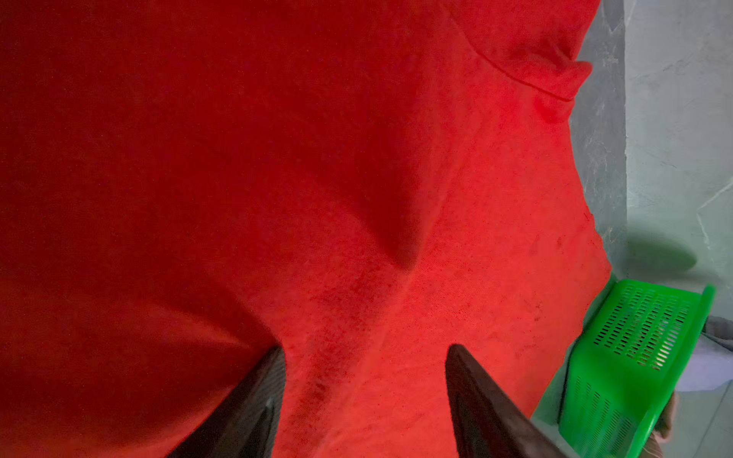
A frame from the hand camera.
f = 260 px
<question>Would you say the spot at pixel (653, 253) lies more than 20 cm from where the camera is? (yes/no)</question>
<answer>yes</answer>
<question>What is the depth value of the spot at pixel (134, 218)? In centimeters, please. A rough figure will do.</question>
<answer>6 cm</answer>
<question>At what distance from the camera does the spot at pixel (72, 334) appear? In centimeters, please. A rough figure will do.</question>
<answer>6 cm</answer>
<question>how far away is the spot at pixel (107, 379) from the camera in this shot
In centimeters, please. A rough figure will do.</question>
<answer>7 cm</answer>
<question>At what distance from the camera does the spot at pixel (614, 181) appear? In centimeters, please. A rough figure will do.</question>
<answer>27 cm</answer>
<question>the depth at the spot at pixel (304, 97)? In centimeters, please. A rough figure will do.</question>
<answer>7 cm</answer>
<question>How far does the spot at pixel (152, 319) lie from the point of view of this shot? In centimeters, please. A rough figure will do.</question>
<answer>7 cm</answer>
